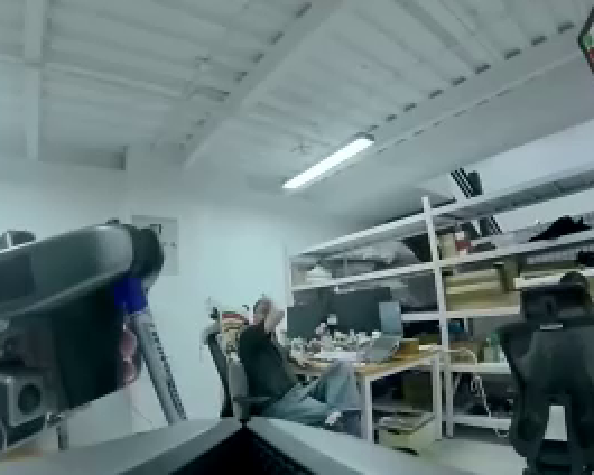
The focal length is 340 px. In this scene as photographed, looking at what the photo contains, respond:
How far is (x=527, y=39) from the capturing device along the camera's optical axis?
2081mm

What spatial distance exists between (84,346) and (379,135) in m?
3.420

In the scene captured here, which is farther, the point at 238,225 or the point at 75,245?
the point at 238,225

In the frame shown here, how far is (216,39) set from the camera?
194.9 centimetres

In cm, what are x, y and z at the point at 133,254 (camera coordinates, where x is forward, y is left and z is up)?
(12.2, 6.3, -0.6)

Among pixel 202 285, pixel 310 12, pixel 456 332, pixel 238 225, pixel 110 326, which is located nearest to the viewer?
pixel 110 326

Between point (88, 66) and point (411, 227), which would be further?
point (411, 227)

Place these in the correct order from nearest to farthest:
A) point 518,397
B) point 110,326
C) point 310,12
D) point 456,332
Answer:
point 110,326 → point 518,397 → point 310,12 → point 456,332

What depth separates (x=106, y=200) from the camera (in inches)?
111.54

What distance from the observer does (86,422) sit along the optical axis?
2.129 meters

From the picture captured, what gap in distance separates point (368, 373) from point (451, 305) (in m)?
0.981

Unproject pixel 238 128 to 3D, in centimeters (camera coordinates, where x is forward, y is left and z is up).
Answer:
(294.4, 50.4, 97.7)

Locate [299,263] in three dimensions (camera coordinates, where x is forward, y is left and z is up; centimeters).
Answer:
(402.2, -3.1, -30.3)

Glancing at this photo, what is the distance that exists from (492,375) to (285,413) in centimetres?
174.3

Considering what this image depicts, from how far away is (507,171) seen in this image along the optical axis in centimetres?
452.0

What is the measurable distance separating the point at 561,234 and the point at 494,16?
1.438 m

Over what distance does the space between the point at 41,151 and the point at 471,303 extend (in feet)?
12.627

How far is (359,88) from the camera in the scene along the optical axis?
104.26 inches

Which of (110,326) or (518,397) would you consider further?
(518,397)

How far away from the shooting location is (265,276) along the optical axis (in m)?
3.693

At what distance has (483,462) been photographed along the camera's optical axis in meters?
1.881

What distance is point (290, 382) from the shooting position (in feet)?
6.568

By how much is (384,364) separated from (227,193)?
2.336 meters
